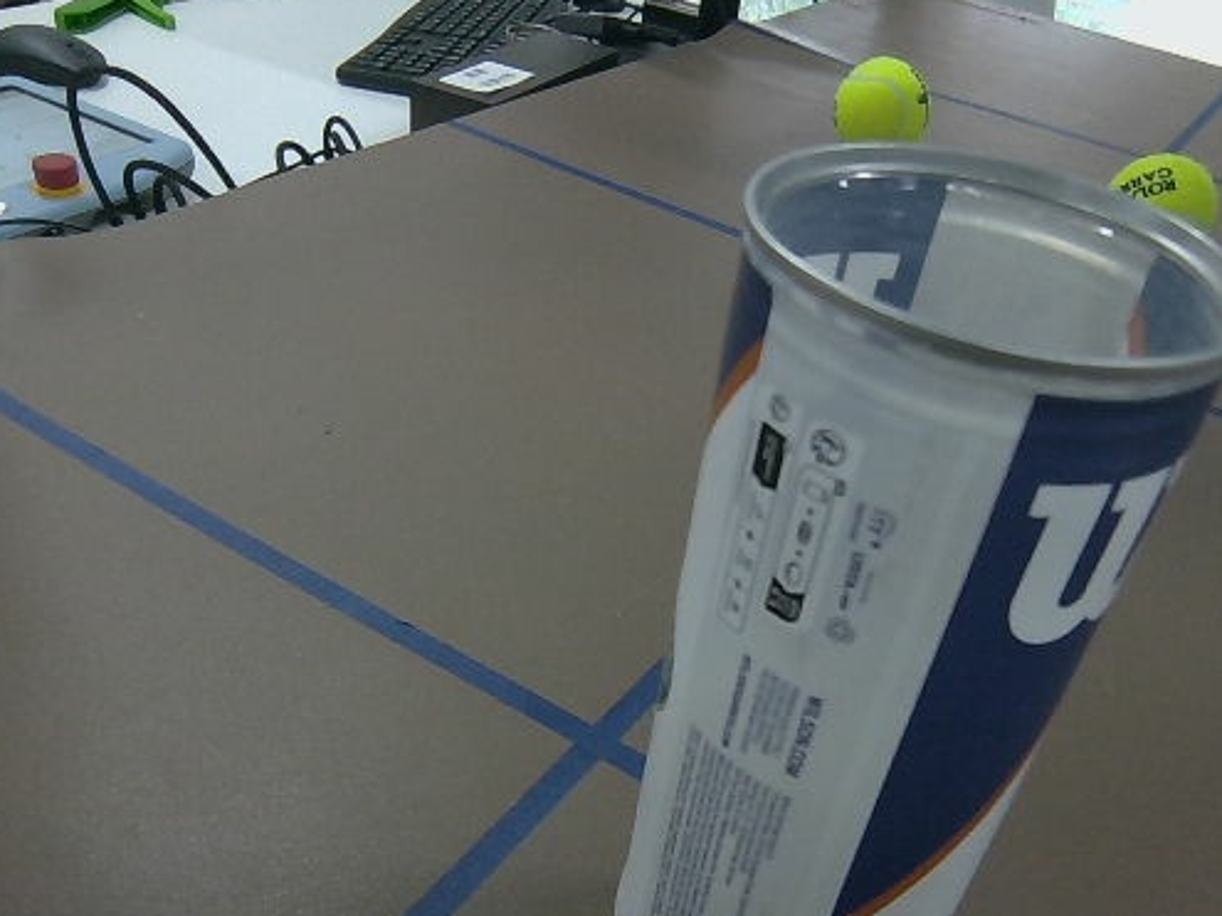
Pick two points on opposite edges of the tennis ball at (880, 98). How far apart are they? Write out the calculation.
Actual size ≈ 6.4 cm
Endpoints: (835, 98), (929, 98)
Apparent size = 929 - 835 = 94 px
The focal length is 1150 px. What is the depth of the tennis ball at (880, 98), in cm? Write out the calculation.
Distance = focal length * actual size / apparent size = 1150 * 6.4 / 94 = 78.3 cm
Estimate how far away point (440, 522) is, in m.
0.444
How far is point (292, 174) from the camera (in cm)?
67.8
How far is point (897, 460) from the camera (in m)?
0.157
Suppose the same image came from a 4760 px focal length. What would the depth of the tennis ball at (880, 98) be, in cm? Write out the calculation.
Distance = focal length * actual size / apparent size = 4760 * 6.4 / 94 = 324.1 cm
